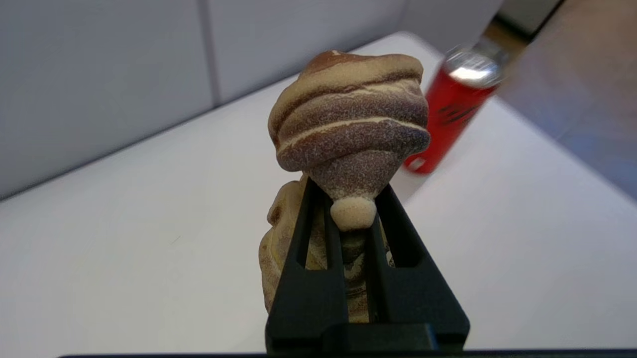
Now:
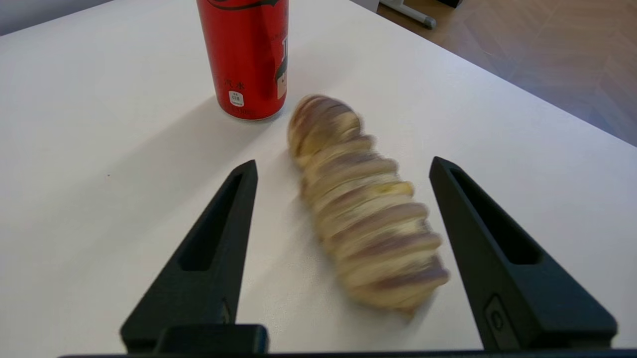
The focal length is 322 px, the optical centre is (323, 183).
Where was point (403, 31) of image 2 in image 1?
[508, 116]
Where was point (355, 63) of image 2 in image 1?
[474, 141]
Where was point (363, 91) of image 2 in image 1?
[480, 164]
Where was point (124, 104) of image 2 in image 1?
hidden
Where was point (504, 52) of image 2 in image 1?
[569, 100]
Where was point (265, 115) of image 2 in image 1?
[422, 176]
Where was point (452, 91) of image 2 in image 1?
[540, 172]
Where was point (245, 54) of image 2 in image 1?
[433, 148]
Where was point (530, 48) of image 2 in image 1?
[597, 99]
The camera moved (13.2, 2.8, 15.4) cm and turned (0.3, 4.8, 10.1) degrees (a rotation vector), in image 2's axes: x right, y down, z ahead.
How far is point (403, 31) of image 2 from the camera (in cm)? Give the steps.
Same point in image 1: (508, 116)
Lens distortion: small
Corrected for the turn = (508, 116) rotated by (-0.3, -4.8, -10.1) degrees = (460, 93)
Disparity in y = 93 - 31 = 62 px
Pixels from centre = 93 - 183 = -90 px
Depth = (focal length · move down - pixels from centre · move ahead) / disparity = (322 · 2.8 - (-90) · 15.4) / 62 = (901.6 - (-1386)) / 62 = 2287.6 / 62 = 36.9 cm
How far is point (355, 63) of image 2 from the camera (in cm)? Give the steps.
Same point in image 1: (474, 141)
Lens distortion: small
Corrected for the turn = (474, 141) rotated by (-0.3, -4.8, -10.1) degrees = (433, 121)
Disparity in x = 433 - 355 = 78 px
Pixels from centre = 433 - 323 = 110 px
Depth = (focal length · move right - pixels from centre · move ahead) / disparity = (322 · 13.2 - 110 · 15.4) / 78 = (4250.4 - 1694) / 78 = 2556.4 / 78 = 32.8 cm
